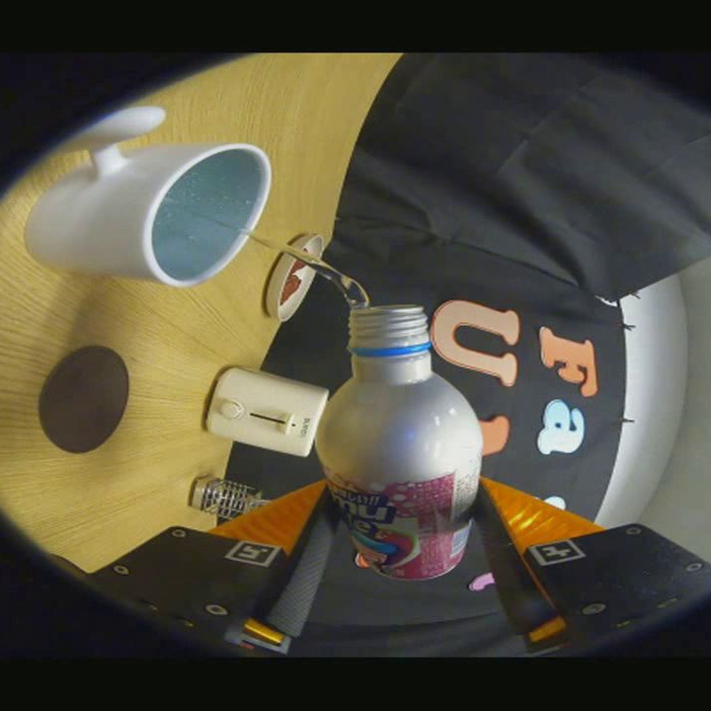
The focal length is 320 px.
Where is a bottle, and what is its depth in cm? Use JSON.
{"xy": [400, 428], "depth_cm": 10.3}
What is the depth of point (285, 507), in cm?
11.4
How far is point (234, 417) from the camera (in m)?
0.439
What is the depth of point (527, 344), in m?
0.952
